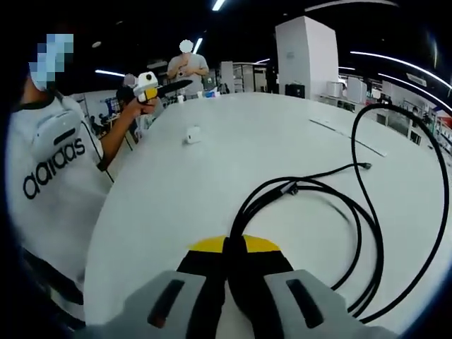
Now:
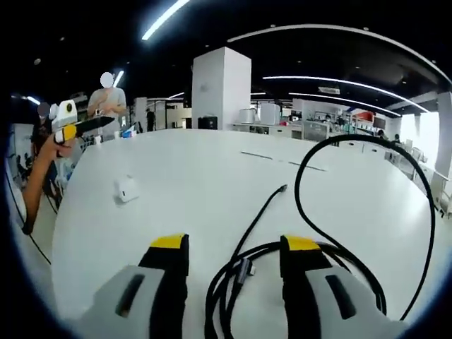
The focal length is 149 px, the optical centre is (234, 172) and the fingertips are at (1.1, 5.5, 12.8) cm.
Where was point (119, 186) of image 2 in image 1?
[186, 131]
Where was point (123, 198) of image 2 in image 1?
[189, 140]
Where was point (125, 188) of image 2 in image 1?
[191, 133]
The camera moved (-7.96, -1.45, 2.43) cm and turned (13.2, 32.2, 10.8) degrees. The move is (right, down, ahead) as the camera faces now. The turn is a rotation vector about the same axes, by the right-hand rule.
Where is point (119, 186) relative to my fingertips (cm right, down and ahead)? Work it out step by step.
Same point in image 1: (186, 131)
Lens distortion: too large to triangulate
Depth ≈ 18.6 cm
Right of the camera ≈ -18.6 cm
Down from the camera ≈ 2.2 cm
From the fingertips = (right, down, depth) − fingertips = (-18.6, 2.2, 18.6) − (1.1, 5.5, 12.8) = (-19.7, -3.3, 5.8) cm
Would closing now pinch that exact spot? no
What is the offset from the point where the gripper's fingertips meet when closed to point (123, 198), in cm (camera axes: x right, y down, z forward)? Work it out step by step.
Same point in image 1: (189, 140)
Lens distortion: too large to triangulate
Depth ≈ 19.3 cm
Right of the camera ≈ -18.2 cm
Down from the camera ≈ 4.2 cm
From the fingertips = (right, down, depth) − fingertips = (-18.2, 4.2, 19.3) − (1.1, 5.5, 12.8) = (-19.3, -1.3, 6.5) cm
Would closing now pinch that exact spot? no
